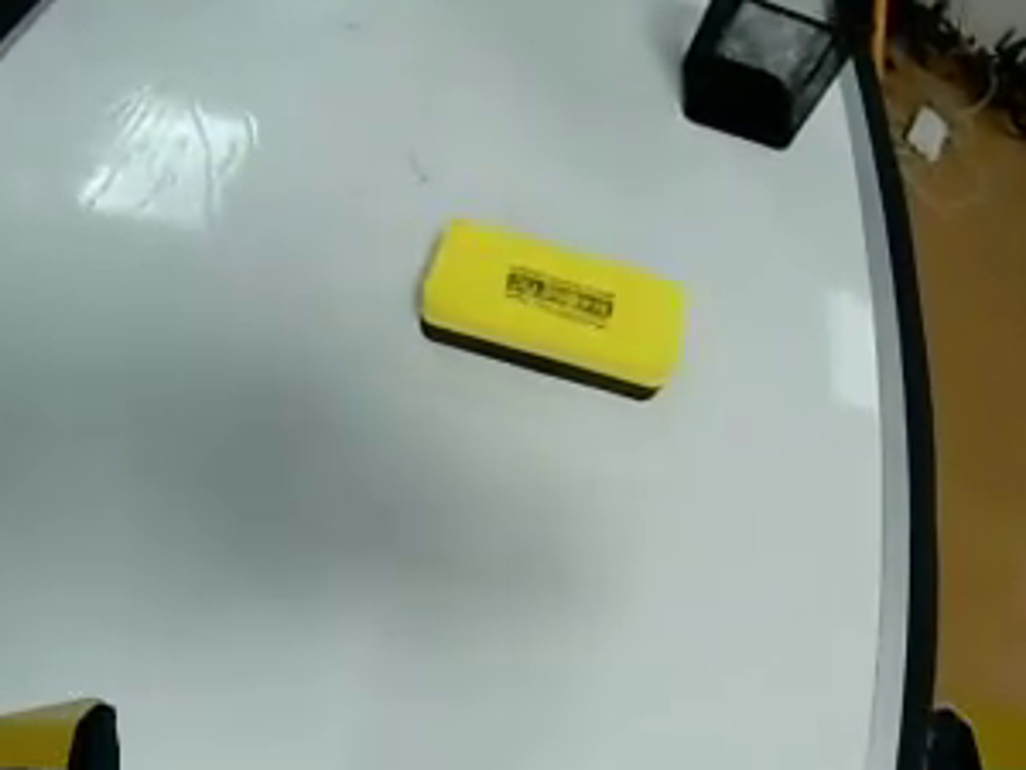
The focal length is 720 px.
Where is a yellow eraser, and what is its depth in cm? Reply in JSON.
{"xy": [524, 302], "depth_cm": 29.5}
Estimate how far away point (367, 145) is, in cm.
34.9
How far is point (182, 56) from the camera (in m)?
0.357
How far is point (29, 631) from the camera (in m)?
0.224
